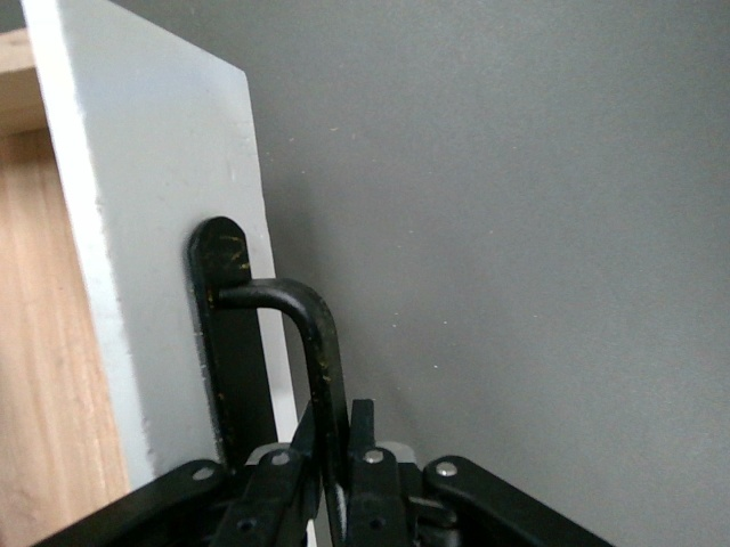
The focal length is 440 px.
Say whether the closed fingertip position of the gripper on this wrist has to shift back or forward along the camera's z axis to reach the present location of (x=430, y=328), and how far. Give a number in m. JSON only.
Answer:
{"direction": "forward", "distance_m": 0.136}

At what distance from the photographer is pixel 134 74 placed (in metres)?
0.119

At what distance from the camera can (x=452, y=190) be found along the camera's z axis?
281mm

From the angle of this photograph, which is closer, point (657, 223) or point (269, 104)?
point (657, 223)

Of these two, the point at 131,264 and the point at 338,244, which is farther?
the point at 338,244

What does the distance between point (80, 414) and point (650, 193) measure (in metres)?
0.332

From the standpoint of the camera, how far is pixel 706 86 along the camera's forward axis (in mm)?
247

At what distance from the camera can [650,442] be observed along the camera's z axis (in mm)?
289

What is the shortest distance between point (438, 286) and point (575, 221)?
9.4 cm

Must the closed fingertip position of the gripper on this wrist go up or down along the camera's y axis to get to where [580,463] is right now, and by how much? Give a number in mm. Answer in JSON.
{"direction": "down", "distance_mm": 64}

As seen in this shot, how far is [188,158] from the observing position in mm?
135

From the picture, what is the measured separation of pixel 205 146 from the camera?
0.147 m

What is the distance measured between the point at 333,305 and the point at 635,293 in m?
0.195

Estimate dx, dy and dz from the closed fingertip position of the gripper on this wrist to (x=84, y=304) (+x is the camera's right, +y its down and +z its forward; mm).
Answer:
(-120, -50, 37)

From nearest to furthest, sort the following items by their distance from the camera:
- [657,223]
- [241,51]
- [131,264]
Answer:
1. [131,264]
2. [657,223]
3. [241,51]

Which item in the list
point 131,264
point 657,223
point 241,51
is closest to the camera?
point 131,264

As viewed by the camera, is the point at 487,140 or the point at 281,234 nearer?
the point at 487,140

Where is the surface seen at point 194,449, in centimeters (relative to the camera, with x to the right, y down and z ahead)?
(-4.8, 4.8, 12.2)

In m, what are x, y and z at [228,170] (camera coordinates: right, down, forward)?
(-0.051, -0.039, 0.161)

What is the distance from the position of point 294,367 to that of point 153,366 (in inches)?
6.14

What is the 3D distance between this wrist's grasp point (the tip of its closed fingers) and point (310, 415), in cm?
2.6

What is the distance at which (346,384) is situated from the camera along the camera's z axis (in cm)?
31.9

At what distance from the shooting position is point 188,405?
121 millimetres

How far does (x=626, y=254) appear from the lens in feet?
0.887

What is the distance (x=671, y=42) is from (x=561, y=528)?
0.899 feet

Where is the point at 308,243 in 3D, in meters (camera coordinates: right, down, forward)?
(-0.041, -0.024, 0.304)

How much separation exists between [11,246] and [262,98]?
0.167m
